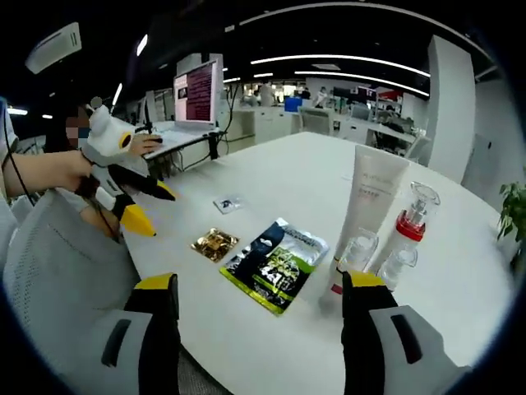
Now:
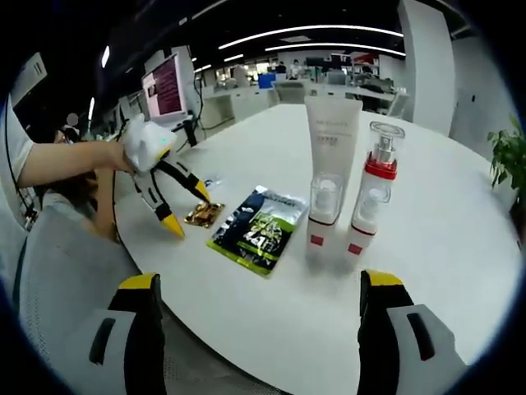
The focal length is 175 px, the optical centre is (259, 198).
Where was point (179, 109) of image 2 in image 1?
[208, 118]
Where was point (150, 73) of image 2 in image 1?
[184, 75]
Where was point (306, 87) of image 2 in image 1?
[331, 118]
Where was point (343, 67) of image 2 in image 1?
[368, 102]
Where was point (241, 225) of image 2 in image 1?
[257, 257]
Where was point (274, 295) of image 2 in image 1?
[284, 334]
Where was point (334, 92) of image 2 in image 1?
[356, 126]
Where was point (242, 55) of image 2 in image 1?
[272, 74]
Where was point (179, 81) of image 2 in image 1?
[213, 90]
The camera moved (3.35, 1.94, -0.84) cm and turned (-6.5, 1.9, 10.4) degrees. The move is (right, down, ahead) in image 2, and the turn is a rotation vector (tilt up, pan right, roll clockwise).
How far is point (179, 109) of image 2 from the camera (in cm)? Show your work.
Match in image 1: (208, 118)
Lens distortion: too large to triangulate
Estimated depth ≈ 50.1 cm
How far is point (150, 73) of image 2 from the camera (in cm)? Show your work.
Match in image 1: (184, 75)
Lens distortion: too large to triangulate
Estimated depth ≈ 47.7 cm
